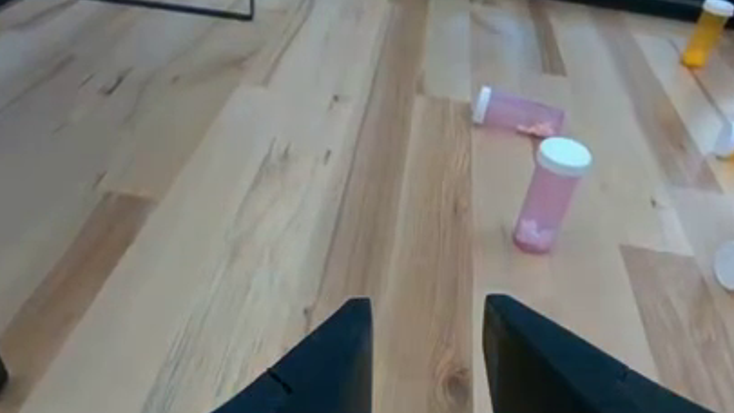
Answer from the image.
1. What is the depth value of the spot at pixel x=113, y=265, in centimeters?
28.4 cm.
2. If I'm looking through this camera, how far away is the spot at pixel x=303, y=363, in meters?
0.077 m.
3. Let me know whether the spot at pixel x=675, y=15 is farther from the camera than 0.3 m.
Yes.
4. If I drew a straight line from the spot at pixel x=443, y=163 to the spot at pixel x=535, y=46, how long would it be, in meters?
0.250 m.
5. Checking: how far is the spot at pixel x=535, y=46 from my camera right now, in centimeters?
57.2 cm.
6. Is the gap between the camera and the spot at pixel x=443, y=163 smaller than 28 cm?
No.
